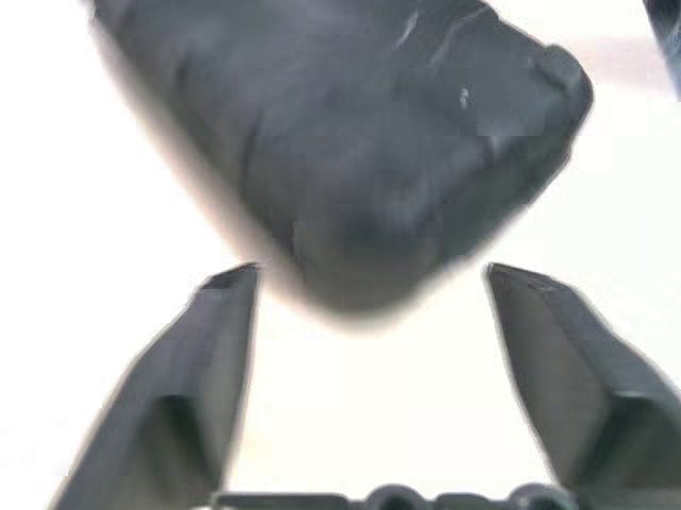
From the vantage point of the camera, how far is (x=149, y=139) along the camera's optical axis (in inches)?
7.63

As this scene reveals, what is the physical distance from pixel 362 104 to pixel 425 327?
89 millimetres

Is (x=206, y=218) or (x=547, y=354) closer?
(x=547, y=354)

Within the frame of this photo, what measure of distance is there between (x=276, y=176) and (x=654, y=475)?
0.444 ft

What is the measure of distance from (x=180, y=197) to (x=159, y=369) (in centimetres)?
12.5

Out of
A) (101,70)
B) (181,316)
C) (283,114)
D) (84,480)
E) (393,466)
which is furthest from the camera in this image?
(101,70)

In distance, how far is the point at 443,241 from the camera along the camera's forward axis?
0.518 feet

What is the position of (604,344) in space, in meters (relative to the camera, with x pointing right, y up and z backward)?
(0.043, -0.015, -0.068)

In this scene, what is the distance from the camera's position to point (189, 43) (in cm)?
19.3

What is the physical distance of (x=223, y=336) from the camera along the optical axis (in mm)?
73

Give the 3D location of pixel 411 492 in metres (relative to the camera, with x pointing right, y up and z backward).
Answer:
(0.011, -0.035, -0.062)

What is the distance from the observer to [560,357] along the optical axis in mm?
71

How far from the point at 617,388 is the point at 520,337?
0.024 meters

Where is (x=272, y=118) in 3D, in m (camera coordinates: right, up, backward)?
(-0.026, 0.054, -0.164)

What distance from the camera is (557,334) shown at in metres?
0.073

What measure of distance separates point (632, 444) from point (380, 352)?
0.300 ft

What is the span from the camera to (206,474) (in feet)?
0.229

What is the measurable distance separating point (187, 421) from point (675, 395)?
7.3 cm

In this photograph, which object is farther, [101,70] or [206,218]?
[101,70]

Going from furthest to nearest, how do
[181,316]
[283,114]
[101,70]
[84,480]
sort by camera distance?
[101,70]
[283,114]
[181,316]
[84,480]

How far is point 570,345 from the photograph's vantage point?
69 millimetres

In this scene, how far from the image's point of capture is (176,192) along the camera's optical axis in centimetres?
17.7

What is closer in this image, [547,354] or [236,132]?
[547,354]
